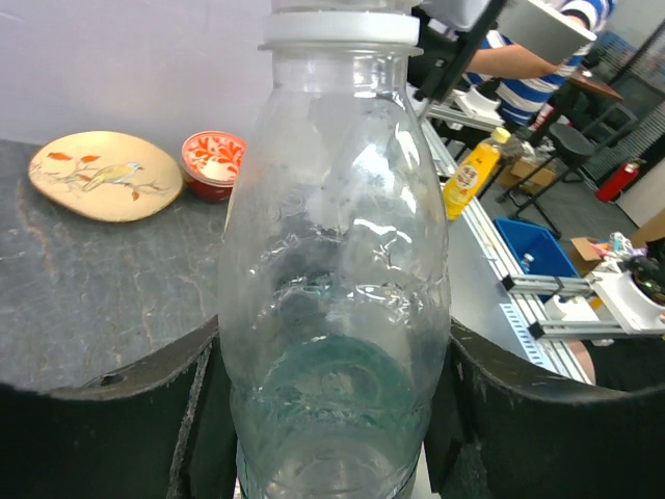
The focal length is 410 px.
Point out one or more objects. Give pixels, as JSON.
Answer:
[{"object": "clear plastic bottle", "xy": [333, 292]}]

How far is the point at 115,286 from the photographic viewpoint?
52.1 centimetres

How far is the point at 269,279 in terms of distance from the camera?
0.08 meters

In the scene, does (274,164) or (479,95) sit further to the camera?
(479,95)

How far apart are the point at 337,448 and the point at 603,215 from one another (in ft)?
12.81

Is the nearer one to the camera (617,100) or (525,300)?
(525,300)

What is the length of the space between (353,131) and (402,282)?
0.03 meters

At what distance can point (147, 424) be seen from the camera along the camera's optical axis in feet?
0.20

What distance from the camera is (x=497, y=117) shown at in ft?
4.48

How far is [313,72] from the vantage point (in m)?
0.08

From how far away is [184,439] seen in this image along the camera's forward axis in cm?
7.5

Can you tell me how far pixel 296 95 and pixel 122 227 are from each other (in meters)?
0.59

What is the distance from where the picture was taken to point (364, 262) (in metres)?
0.08

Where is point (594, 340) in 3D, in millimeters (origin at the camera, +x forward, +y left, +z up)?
(856, -544, -190)

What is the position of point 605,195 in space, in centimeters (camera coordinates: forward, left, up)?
(349.2, -231.0, 47.5)

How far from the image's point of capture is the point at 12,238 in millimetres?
511

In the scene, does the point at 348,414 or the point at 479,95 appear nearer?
the point at 348,414

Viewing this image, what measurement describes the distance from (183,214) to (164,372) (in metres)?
0.61
